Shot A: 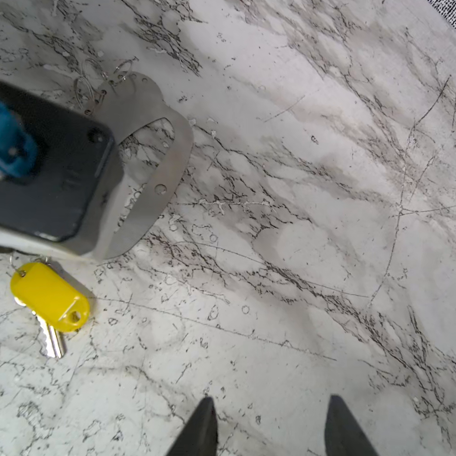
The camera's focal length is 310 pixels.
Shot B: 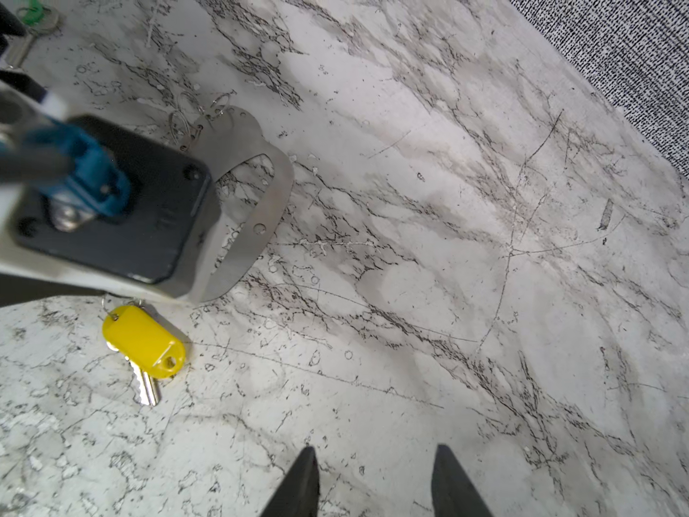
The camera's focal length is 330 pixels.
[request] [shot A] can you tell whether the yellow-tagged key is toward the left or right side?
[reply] left
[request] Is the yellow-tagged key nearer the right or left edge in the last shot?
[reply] left
